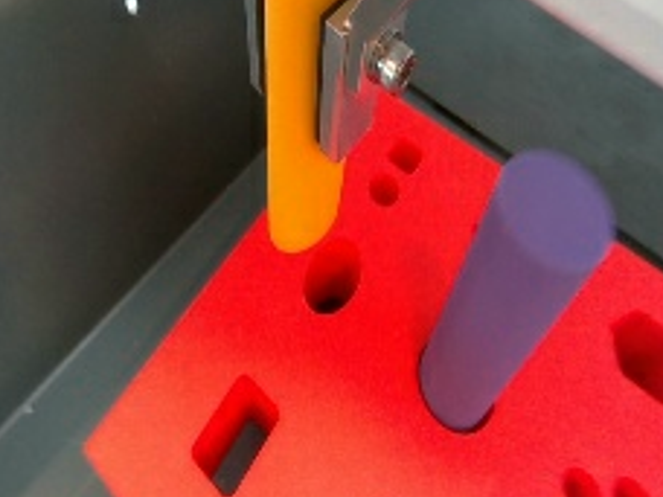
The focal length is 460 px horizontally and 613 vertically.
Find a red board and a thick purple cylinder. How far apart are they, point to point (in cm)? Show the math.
Red board: pixel (321, 350), depth ≈ 21.6 cm
Thick purple cylinder: pixel (545, 225), depth ≈ 12.9 cm
Offset across the image ≈ 7.6 cm
Depth offset = 21.6 - 12.9 = 8.7 cm
Total distance = √(offset across the image² + depth offset²) = √(7.6² + 8.7²) = 11.6 cm
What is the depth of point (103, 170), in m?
0.254
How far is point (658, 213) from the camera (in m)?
0.290
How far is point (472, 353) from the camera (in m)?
0.163
